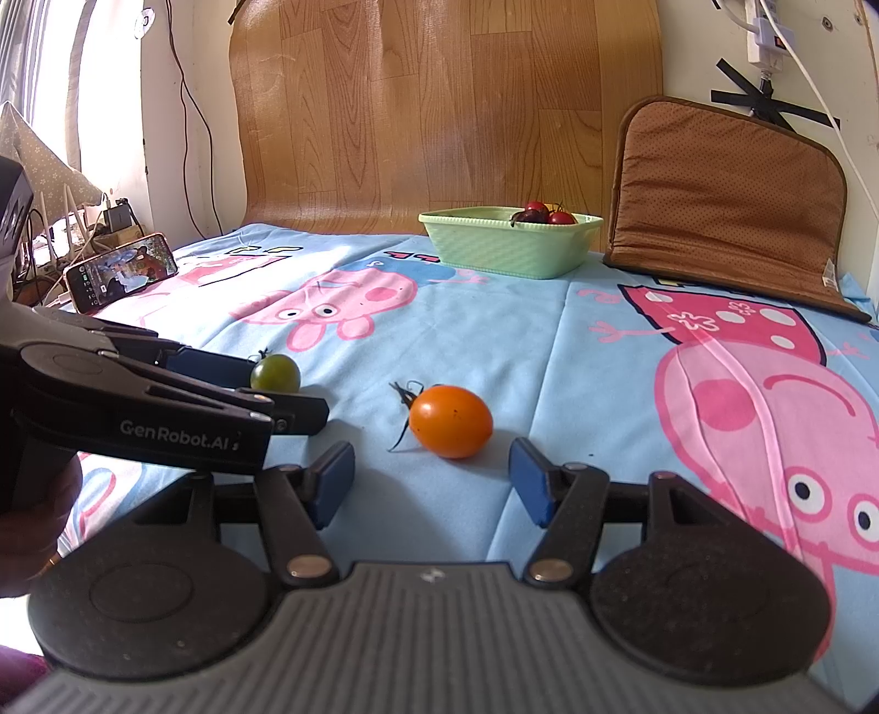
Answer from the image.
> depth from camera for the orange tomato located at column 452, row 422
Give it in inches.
6.3in
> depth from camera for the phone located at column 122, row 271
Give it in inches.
16.5in
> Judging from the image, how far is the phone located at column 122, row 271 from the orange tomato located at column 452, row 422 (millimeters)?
506mm
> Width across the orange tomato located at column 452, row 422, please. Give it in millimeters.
35mm
